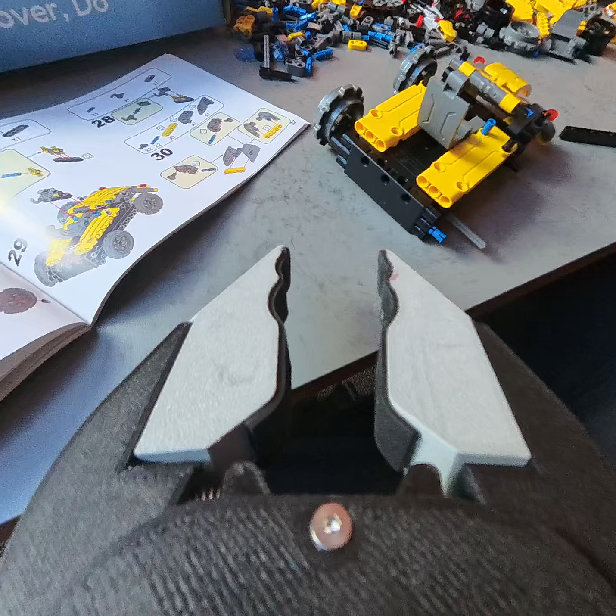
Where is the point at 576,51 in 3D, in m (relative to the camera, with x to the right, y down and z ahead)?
(0.260, -0.249, 0.299)

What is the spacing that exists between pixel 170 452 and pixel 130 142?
207 mm

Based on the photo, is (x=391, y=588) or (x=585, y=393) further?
(x=585, y=393)

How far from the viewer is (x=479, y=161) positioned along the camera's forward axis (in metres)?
0.183

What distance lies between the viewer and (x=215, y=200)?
193 mm

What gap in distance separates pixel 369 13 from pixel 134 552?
0.401 metres

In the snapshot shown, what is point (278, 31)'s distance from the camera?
27.8 centimetres

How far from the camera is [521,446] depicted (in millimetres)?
63

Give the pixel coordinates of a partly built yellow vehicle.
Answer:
[432, 139]

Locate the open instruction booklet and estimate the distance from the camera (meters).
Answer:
(70,184), 0.183 meters

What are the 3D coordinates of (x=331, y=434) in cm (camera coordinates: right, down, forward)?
(1.8, 8.7, 24.9)

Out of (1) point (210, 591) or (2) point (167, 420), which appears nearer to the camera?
(1) point (210, 591)

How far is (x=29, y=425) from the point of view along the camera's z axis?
5.83 inches

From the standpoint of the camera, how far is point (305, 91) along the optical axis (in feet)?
0.824

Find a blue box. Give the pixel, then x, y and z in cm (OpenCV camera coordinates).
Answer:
(56, 0), at (-14.8, -18.3, 20.6)

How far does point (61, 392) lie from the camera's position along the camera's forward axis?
15.4 centimetres

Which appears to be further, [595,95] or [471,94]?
[595,95]

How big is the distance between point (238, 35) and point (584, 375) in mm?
407

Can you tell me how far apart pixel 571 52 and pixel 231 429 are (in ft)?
1.454

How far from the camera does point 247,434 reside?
7.0 centimetres
